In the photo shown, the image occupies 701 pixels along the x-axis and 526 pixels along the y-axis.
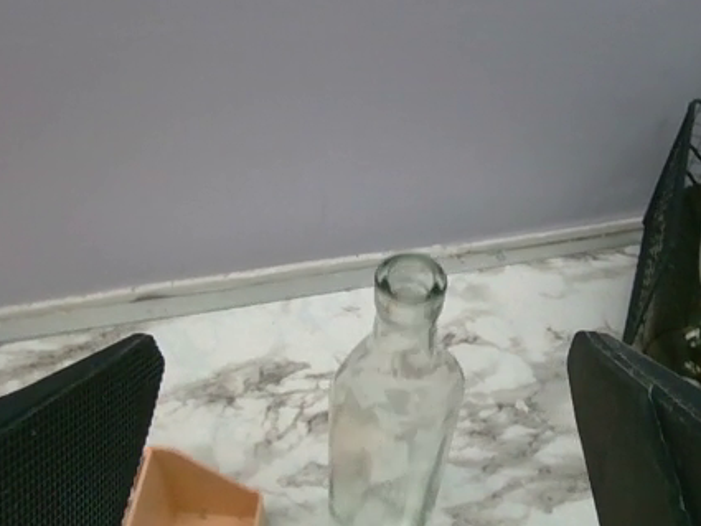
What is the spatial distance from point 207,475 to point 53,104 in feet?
0.86

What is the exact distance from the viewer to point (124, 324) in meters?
0.60

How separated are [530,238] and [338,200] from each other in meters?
0.20

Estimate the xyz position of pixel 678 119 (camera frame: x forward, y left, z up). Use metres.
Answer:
(0.618, -0.294, 0.128)

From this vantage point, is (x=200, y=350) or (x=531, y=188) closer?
(x=200, y=350)

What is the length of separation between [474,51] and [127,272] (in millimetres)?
337

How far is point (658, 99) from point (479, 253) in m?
0.21

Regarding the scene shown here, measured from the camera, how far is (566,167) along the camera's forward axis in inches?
24.95

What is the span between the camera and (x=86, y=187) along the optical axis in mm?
541

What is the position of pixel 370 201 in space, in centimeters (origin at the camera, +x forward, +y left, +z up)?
(61.5, -1.8, 5.2)

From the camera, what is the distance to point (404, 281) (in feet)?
0.96

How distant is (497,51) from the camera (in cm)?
52.6

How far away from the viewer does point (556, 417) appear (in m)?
0.54

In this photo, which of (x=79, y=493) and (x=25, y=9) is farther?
(x=25, y=9)

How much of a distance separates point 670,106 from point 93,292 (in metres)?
0.52

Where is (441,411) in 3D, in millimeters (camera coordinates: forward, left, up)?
(336, -43, -70)

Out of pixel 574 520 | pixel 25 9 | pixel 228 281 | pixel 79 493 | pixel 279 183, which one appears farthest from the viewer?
pixel 228 281

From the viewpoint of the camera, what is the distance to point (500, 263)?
2.144 feet

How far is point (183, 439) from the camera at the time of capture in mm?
525

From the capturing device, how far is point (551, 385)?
0.56 metres

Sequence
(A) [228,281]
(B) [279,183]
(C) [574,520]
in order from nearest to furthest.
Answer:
(C) [574,520]
(B) [279,183]
(A) [228,281]

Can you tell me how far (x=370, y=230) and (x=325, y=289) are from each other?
0.219 ft

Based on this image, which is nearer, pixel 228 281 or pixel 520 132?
pixel 520 132
